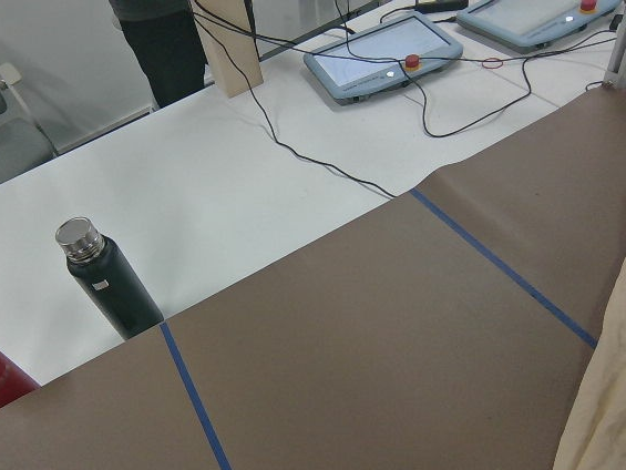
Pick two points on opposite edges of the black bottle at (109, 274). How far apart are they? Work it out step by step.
Actual span ~ 6.5 cm
Endpoints: (85, 291), (127, 262)
Span in the image = sqrt((127 - 85)**2 + (291 - 262)**2) = 51 px
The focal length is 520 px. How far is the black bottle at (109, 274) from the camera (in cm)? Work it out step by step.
Depth = focal length * actual span / span in the image = 520 * 6.5 / 51 = 66.3 cm
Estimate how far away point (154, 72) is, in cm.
146.6
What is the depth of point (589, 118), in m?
0.762
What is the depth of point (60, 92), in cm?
219.9
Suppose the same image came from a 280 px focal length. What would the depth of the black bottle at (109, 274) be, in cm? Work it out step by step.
Depth = focal length * actual span / span in the image = 280 * 6.5 / 51 = 35.7 cm
